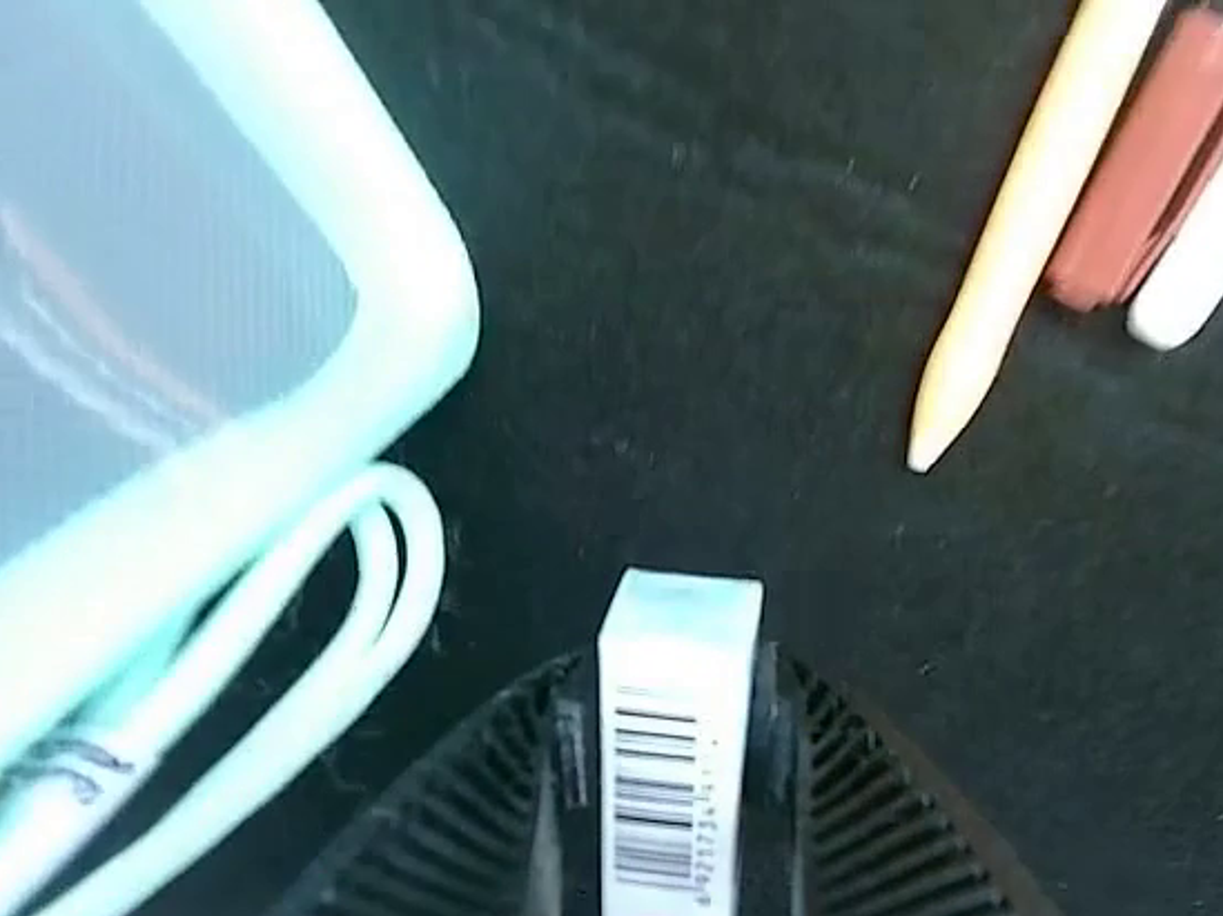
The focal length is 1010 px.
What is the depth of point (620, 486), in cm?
19.4
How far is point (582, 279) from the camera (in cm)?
17.9
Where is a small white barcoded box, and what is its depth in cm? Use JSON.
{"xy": [671, 836], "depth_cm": 13.8}
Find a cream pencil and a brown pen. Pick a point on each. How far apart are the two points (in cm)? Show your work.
Cream pencil: at (1023, 223), depth ≈ 16.6 cm
Brown pen: at (1157, 145), depth ≈ 16.3 cm
Difference in the image plane ≈ 2.3 cm
Depth difference = 16.6 - 16.3 = 0.3 cm
Total distance = √(difference in the image plane² + depth difference²) = √(2.3² + 0.3²) = 2.3 cm
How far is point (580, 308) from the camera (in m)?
0.18
